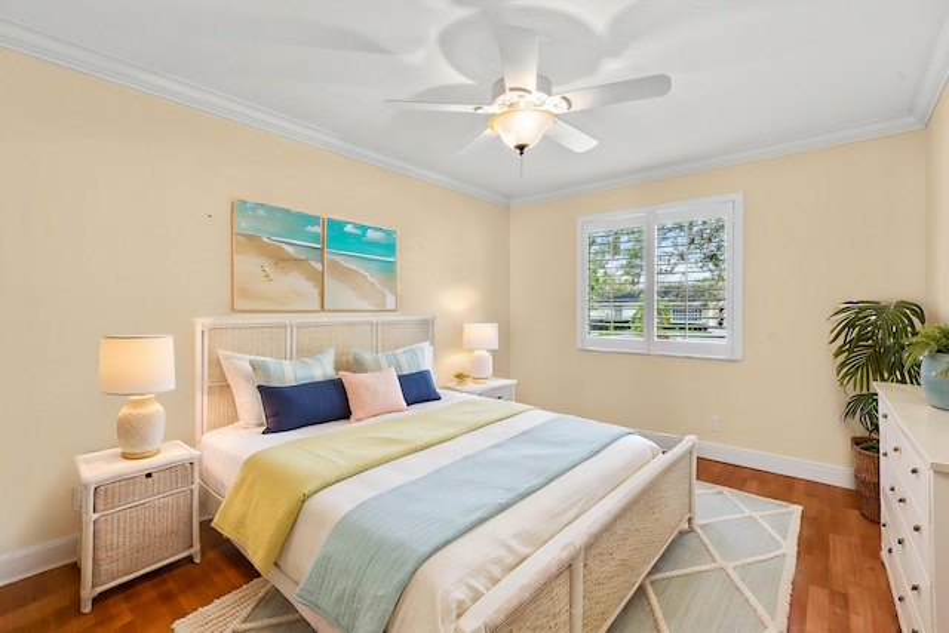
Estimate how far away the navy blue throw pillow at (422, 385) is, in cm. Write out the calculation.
Edge pixels: (401, 390), (435, 383)
Physical span ≈ 25.6 cm
Span in pixels = √((435 − 401)² + (390 − 383)²) = 35 px
Focal length ≈ 440 px
Depth = focal length × physical span / span in pixels = 440 × 25.6 / 35 = 321.8 cm
